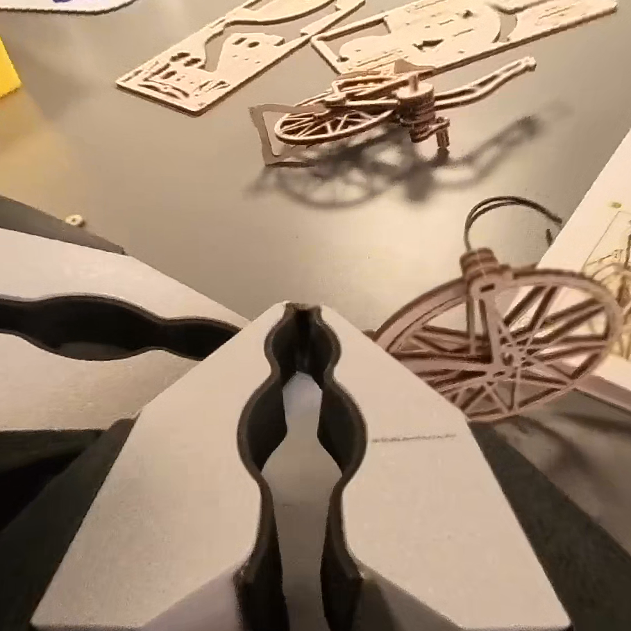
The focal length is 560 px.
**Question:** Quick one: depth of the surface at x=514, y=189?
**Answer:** 259 millimetres.

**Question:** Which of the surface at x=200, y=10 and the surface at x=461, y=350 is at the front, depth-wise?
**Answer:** The surface at x=461, y=350.

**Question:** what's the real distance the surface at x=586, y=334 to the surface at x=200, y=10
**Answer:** 432 millimetres.

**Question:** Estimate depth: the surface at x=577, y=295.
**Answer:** 162 millimetres.

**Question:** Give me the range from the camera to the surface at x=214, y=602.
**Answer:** 65 millimetres.

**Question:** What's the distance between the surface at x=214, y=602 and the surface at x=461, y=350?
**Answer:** 101 millimetres.

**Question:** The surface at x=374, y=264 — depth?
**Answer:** 242 millimetres.

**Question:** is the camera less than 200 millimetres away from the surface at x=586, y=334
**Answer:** Yep.

